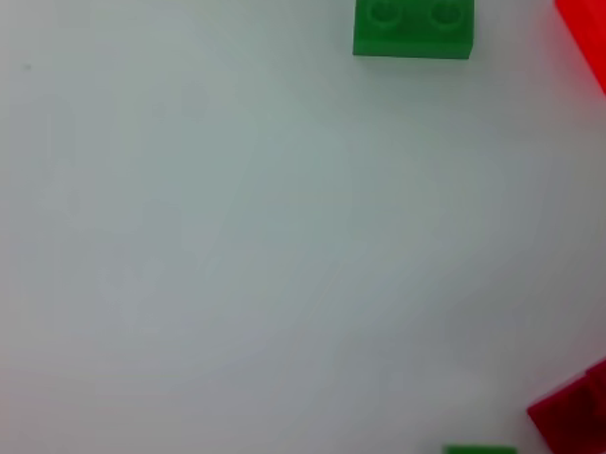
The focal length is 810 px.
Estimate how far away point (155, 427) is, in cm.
19.9
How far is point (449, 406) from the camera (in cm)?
19.5
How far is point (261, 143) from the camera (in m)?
0.219
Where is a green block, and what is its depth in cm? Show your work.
Location: (397, 22)
Endpoints: (355, 22), (473, 26)
Apparent span = √((473 - 355)² + (26 - 22)²) = 118 px
True span ≈ 3.1 cm
Distance from the camera = focal length · true span / apparent span = 810 · 3.1 / 118 = 21.3 cm
